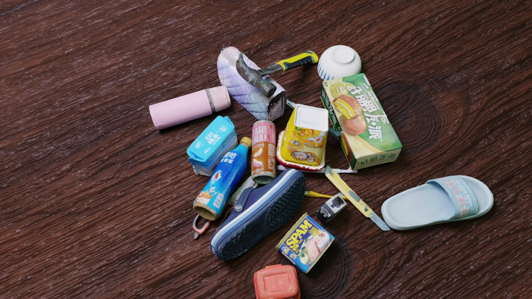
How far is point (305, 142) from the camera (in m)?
0.811
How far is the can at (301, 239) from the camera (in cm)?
81.2
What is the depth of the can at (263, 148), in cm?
90.0
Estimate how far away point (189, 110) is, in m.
0.941
